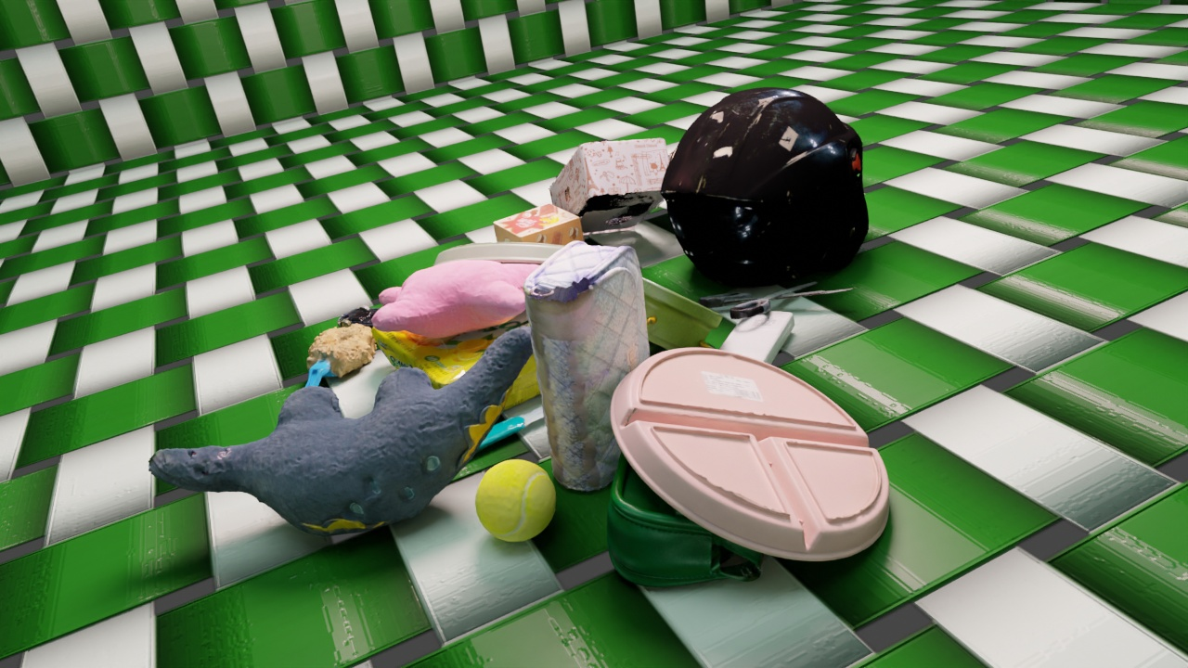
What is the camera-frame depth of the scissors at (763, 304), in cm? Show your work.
Opposite edges: (703, 306), (852, 288)
Real size parallel to the image plane ≈ 17.3 cm
Apparent size = sqrt((852 - 703)^2 + (306 - 288)^2) = 150 px
Focal length ≈ 850 px
Distance = focal length * real size / apparent size = 850 * 17.3 / 150 = 98.0 cm
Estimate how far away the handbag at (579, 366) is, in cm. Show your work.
Opposite edges: (574, 241), (606, 487)
Real size parallel to the image plane ≈ 21.5 cm
Apparent size = sqrt((606 - 574)^2 + (487 - 241)^2) = 248 px
Distance = focal length * real size / apparent size = 850 * 21.5 / 248 = 73.7 cm
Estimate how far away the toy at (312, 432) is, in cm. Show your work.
Opposite edges: (149, 468), (527, 362)
Real size parallel to the image plane ≈ 33.8 cm
Apparent size = sqrt((527 - 149)^2 + (468 - 362)^2) = 393 px
Distance = focal length * real size / apparent size = 850 * 33.8 / 393 = 73.1 cm
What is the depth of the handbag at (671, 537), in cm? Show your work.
Opposite edges: (614, 474), (758, 576)
Real size parallel to the image plane ≈ 13.6 cm
Apparent size = sqrt((758 - 614)^2 + (576 - 474)^2) = 176 px
Distance = focal length * real size / apparent size = 850 * 13.6 / 176 = 65.7 cm
